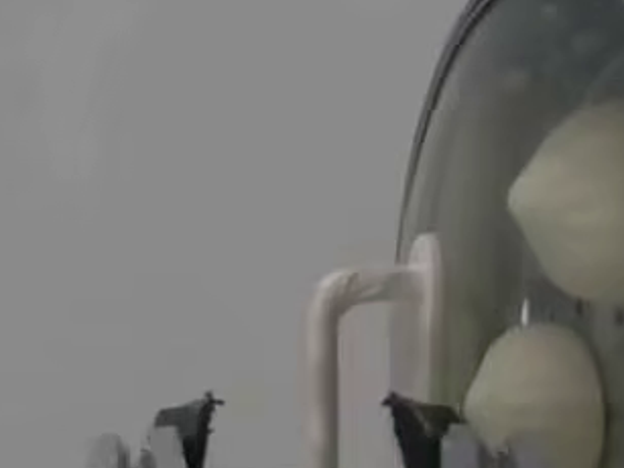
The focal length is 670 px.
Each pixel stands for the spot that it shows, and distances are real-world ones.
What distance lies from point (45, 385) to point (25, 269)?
0.09 metres

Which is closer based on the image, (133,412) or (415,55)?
(133,412)

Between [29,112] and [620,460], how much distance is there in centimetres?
47.6

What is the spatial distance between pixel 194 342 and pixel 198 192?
0.401 feet

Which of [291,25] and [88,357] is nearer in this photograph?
[88,357]

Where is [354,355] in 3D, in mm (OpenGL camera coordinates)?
(35, -102, -567)

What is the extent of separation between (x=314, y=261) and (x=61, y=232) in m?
0.20

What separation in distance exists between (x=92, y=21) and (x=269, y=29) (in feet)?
0.49

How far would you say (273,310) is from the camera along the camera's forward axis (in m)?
0.55

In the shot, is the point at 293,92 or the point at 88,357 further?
the point at 293,92

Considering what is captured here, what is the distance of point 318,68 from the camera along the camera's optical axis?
58.5 cm

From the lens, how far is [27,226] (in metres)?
0.52

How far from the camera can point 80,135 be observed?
537 mm

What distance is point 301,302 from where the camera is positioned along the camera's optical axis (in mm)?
551

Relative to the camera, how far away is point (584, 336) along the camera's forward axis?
327mm

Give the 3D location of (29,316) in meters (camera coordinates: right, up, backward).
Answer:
(-0.222, -0.064, -0.508)

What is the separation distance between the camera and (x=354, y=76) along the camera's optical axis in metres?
0.59

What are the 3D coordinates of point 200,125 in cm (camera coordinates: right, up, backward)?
(-9.4, 9.0, -55.8)

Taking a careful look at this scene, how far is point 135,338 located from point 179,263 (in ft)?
0.23

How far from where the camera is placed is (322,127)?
57.7 cm

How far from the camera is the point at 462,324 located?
377 millimetres
